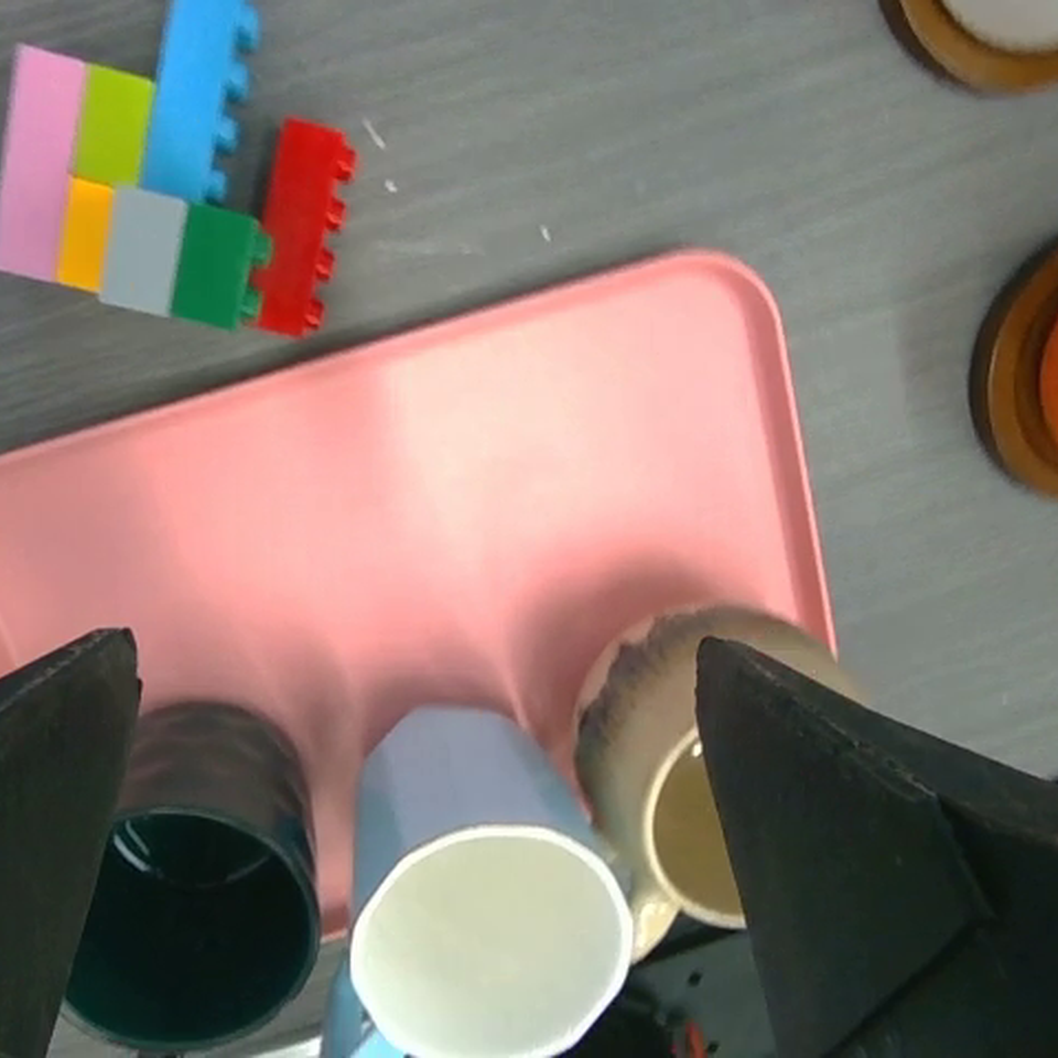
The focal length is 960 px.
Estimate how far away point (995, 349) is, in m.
0.352
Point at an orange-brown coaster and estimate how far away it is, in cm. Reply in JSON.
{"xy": [1010, 342], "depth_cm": 35.1}
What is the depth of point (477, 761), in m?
0.310
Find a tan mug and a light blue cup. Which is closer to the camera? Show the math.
Tan mug: at (640, 743), depth ≈ 29.9 cm
Light blue cup: at (490, 913), depth ≈ 27.0 cm
Compare the depths: 27.0 < 29.9
Closer: light blue cup
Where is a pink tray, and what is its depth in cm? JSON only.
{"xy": [373, 534], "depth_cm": 35.2}
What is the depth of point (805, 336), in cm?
35.3
